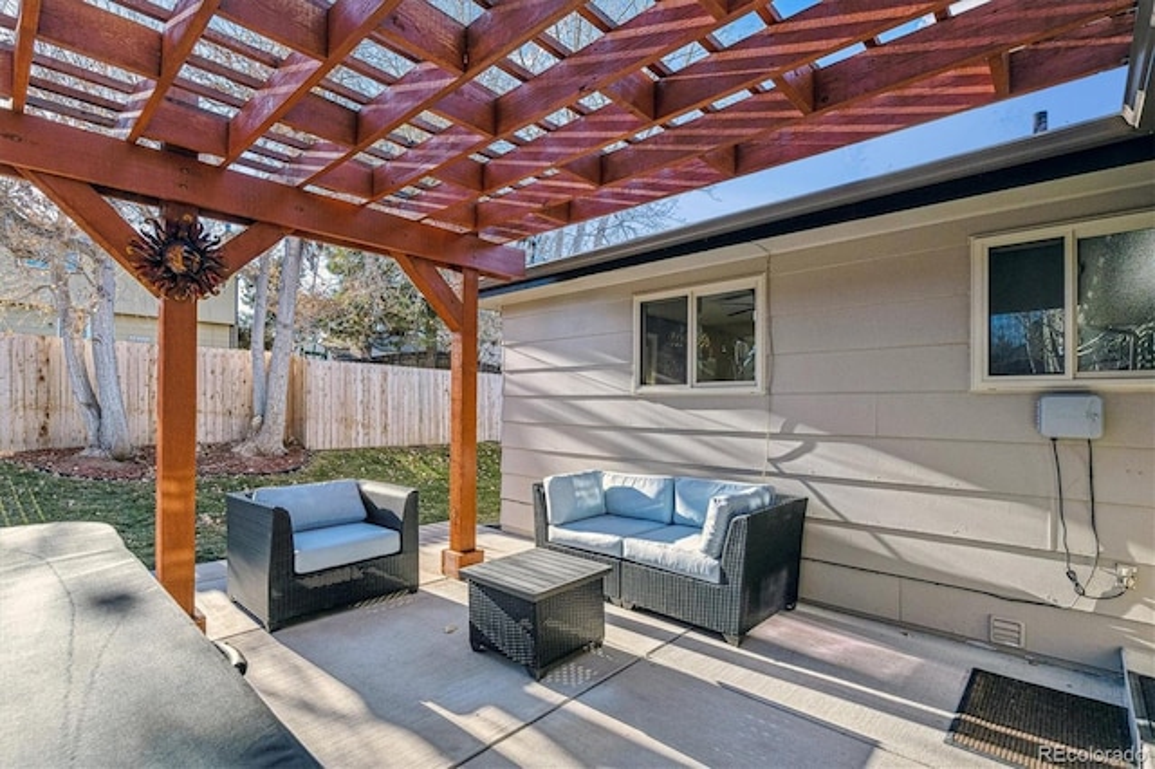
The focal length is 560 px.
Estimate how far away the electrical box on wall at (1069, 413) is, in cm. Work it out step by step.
Opposite edges: (1035, 416), (1103, 416)
Actual size ~ 37.2 cm
Apparent size = 1103 - 1035 = 68 px
Depth = focal length * actual size / apparent size = 560 * 37.2 / 68 = 306.4 cm
